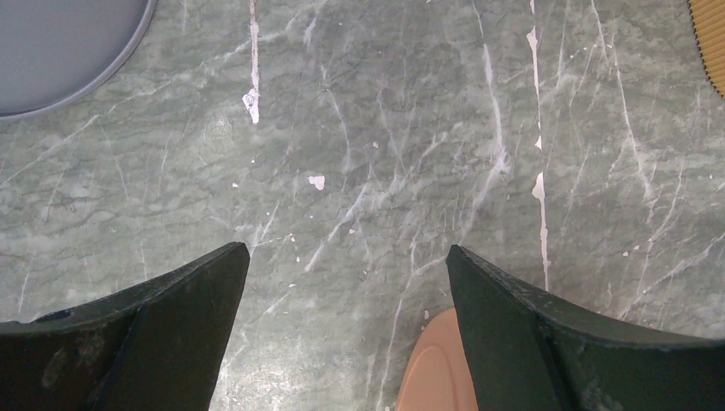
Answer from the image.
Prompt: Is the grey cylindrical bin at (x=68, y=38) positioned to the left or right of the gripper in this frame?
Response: left

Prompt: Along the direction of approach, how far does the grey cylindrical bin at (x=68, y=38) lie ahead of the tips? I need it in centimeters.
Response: 17.8

